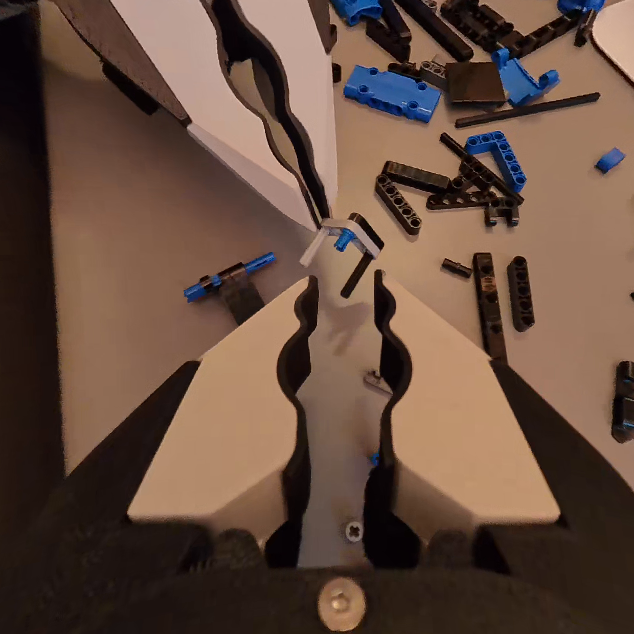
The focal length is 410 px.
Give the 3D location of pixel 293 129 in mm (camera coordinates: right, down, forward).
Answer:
(-9, -75, 166)

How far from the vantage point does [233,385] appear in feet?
0.289

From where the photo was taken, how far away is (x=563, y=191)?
228 millimetres

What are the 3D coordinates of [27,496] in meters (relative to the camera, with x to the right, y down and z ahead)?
(-0.115, 0.072, 0.174)

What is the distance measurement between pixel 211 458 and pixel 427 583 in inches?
1.57

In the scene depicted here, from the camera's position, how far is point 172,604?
0.050m

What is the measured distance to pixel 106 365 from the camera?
20.6cm

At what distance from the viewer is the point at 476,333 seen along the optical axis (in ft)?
0.662

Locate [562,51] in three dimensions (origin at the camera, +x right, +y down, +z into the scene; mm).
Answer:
(165, -178, 265)

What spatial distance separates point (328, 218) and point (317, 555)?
144 millimetres

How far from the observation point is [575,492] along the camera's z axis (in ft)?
0.208

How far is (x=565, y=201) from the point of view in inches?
8.87

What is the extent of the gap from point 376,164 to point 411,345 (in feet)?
0.568

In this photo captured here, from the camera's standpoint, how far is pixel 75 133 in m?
0.257

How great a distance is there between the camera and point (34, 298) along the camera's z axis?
209 mm

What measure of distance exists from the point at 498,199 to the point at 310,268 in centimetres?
10.9

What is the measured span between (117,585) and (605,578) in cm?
6.5
